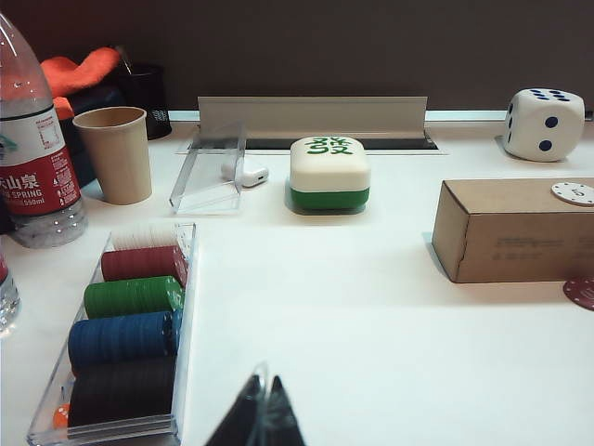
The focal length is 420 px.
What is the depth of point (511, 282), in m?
0.358
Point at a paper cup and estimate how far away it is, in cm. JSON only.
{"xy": [112, 132], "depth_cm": 43.1}
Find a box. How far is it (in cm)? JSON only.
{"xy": [502, 229], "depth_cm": 33.4}
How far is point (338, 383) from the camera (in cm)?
27.2
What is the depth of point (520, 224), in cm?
33.2
